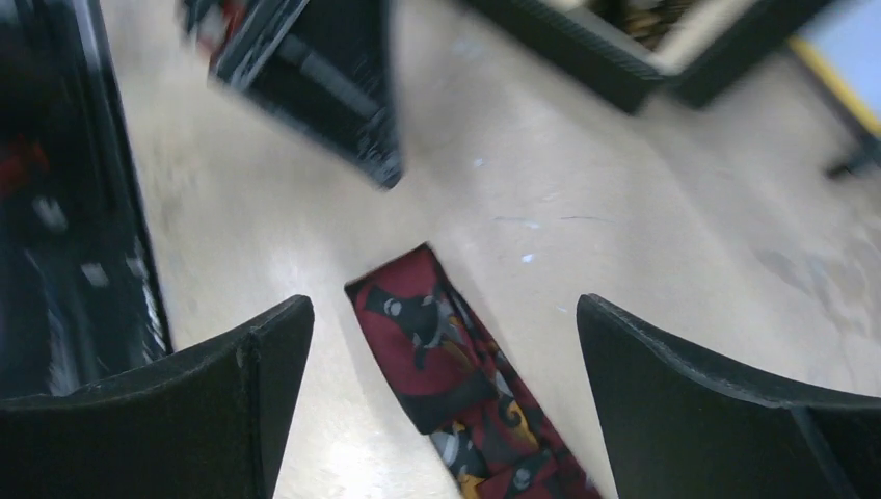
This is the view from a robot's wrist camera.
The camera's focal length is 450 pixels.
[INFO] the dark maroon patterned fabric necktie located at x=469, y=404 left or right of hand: right
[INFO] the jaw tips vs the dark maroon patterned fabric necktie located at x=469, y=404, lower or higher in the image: higher
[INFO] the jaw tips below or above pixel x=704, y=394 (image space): above
